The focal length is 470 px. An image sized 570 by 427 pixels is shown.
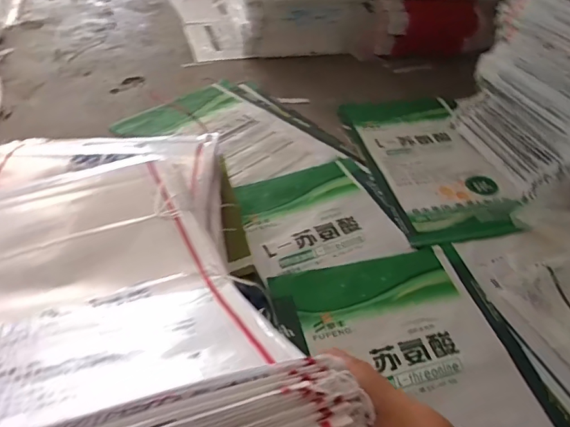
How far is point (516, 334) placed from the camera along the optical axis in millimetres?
1132

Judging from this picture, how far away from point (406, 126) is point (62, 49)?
157.5cm

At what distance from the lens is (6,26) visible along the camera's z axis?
7.550 ft

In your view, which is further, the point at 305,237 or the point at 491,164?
the point at 491,164

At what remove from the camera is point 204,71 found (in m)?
2.124

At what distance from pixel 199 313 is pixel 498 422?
27.54 inches

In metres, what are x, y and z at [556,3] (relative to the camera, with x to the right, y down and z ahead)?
(0.793, -0.614, 1.293)

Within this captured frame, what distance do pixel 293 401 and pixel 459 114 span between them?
1.590 meters

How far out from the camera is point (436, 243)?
133.7 cm

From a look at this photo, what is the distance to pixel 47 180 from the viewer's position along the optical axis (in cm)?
109.6

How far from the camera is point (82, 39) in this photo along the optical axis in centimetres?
223.6

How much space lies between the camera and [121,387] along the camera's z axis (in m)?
0.618

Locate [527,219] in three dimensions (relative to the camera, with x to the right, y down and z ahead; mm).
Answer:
(702, 18, 1309)

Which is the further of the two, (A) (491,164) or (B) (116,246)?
(A) (491,164)

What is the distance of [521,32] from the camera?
4.686ft

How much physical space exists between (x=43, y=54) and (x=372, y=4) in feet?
4.854

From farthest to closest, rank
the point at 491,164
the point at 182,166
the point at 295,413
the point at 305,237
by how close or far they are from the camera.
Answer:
the point at 491,164, the point at 305,237, the point at 182,166, the point at 295,413

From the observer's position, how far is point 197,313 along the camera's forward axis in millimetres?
773

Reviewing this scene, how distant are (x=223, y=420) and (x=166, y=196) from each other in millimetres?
677

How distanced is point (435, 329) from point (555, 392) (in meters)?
0.289

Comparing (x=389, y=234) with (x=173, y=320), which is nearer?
(x=173, y=320)

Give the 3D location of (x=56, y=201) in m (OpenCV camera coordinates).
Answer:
(-0.495, -0.028, 1.051)

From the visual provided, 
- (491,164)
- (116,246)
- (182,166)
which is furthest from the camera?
(491,164)
